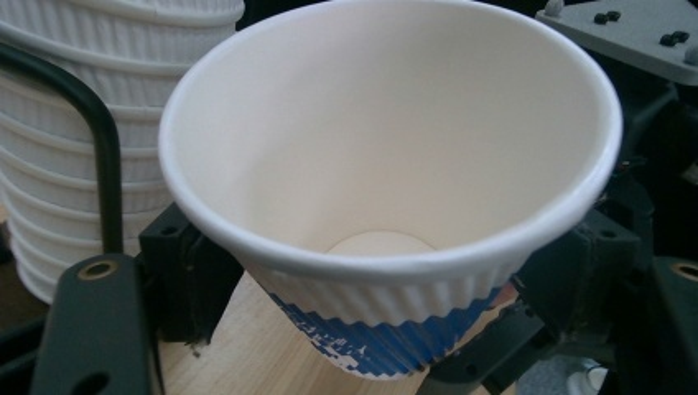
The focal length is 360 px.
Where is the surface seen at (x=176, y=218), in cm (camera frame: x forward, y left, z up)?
(7.7, 3.7, -0.5)

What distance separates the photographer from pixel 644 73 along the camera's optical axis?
0.393 ft

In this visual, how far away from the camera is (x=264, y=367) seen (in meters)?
0.181

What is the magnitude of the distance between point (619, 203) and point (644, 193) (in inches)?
0.50

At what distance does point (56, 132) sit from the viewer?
0.354 ft

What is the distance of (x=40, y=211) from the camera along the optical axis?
0.127 metres

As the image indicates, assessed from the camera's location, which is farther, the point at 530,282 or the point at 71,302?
the point at 530,282

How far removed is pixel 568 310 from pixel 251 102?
8.5cm

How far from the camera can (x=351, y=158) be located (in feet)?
0.363

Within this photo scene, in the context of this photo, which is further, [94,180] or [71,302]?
[94,180]

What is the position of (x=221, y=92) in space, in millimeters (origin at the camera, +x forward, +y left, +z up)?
(79, 28, 23)

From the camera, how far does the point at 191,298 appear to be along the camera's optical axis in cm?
7.7

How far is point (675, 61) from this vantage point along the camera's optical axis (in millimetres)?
109

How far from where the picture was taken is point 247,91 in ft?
0.278

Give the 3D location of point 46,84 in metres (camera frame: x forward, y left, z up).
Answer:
(0.092, 0.079, 0.029)

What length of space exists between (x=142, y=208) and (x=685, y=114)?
0.193 meters

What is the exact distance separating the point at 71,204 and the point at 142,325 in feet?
0.304

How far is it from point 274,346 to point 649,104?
0.194 m

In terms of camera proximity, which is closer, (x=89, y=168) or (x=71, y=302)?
(x=71, y=302)

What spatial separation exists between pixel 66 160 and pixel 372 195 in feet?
0.327

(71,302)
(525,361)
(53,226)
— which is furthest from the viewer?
(53,226)

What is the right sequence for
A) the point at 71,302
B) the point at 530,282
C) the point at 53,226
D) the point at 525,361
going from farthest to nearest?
the point at 53,226 → the point at 525,361 → the point at 530,282 → the point at 71,302

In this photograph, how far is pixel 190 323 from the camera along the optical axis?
0.258 ft
